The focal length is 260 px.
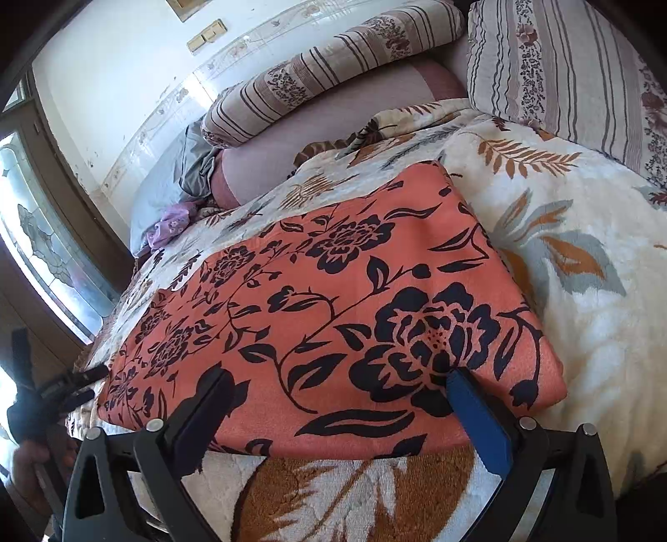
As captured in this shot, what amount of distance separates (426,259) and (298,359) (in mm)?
92

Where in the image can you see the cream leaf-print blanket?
(562,259)

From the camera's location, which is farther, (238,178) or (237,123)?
(238,178)

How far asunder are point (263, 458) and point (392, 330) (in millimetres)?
106

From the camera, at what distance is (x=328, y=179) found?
17.66 inches

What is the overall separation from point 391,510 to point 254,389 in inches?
3.62

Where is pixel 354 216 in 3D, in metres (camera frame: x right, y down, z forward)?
(0.016, -0.076, 0.244)

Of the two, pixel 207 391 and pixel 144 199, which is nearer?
pixel 207 391

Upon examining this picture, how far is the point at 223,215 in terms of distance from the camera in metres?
0.670

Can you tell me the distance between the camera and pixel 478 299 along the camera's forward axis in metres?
0.107

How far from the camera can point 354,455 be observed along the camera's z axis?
0.307ft

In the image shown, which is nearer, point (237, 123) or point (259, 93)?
point (259, 93)

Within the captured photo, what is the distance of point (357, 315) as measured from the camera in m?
0.141

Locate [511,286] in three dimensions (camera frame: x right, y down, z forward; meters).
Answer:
(0.082, -0.003, 0.101)

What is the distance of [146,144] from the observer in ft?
2.540

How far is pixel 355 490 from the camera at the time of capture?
0.095 m

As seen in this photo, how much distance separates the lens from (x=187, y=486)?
0.402 feet

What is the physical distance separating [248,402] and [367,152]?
1.689 ft
